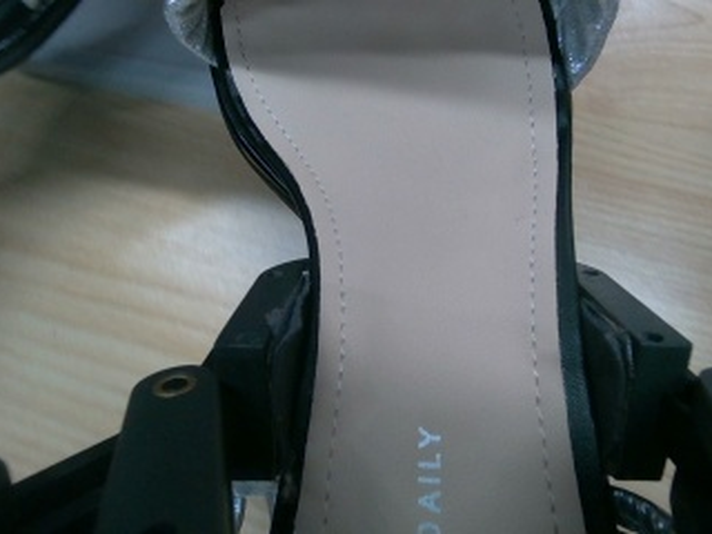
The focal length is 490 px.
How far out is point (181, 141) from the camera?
20.0 centimetres

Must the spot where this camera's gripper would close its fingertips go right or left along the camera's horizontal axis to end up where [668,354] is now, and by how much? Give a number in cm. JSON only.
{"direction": "right", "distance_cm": 2.7}

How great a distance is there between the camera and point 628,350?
6.6cm

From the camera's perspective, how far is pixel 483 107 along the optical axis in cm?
9.2

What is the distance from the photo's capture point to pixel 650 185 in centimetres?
15.8

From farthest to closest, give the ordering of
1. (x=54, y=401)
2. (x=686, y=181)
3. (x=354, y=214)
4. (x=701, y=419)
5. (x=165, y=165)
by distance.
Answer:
1. (x=165, y=165)
2. (x=54, y=401)
3. (x=686, y=181)
4. (x=354, y=214)
5. (x=701, y=419)

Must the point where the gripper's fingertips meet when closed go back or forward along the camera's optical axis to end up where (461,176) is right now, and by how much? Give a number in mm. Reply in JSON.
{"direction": "back", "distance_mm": 23}

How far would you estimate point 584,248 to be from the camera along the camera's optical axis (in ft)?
0.51

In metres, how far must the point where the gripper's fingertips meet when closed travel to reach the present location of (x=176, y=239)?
0.11

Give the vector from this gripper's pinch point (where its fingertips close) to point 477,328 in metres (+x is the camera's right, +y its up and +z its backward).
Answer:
(0.004, -0.004, 0.034)

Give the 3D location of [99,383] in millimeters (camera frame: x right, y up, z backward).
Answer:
(-90, -41, -176)

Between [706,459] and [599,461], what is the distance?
0.58 inches

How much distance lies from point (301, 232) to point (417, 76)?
9.1cm

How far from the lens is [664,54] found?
0.17 metres

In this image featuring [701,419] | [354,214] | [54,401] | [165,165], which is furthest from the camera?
[165,165]

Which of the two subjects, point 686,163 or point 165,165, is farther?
point 165,165

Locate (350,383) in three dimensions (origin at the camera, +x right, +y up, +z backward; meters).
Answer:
(-0.001, -0.018, -0.076)

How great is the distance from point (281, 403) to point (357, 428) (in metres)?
0.01

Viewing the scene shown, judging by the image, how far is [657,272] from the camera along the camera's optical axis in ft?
0.49

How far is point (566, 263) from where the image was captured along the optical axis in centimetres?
8.1

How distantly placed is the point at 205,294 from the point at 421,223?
11.4 centimetres

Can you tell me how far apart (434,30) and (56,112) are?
18.9cm

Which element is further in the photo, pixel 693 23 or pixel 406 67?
pixel 693 23

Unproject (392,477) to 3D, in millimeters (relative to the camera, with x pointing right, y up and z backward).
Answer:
(5, -30, -69)

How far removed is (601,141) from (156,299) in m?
0.17

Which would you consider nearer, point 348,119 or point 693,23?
point 348,119

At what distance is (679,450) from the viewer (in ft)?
0.21
